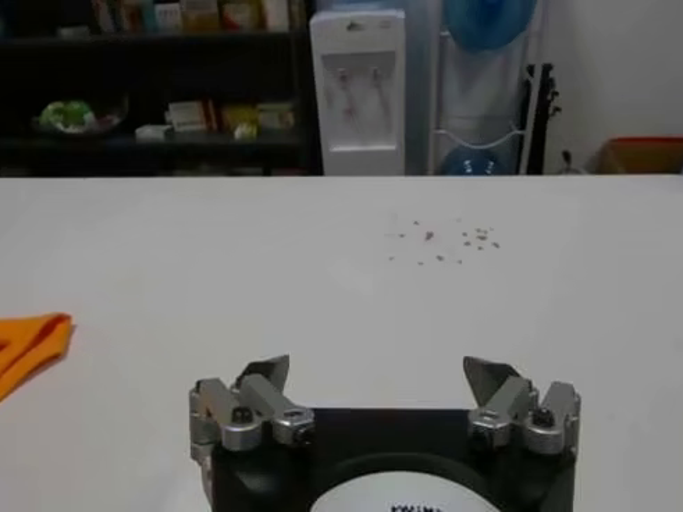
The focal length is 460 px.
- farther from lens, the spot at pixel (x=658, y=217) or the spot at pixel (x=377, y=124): The spot at pixel (x=377, y=124).
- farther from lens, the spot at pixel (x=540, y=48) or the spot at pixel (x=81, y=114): The spot at pixel (x=81, y=114).
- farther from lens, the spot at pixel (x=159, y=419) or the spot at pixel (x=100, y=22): The spot at pixel (x=100, y=22).
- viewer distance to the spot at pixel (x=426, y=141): 1.9 metres.
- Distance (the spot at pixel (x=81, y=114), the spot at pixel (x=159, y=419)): 1.9 metres.
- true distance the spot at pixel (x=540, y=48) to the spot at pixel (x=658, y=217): 1.1 metres.
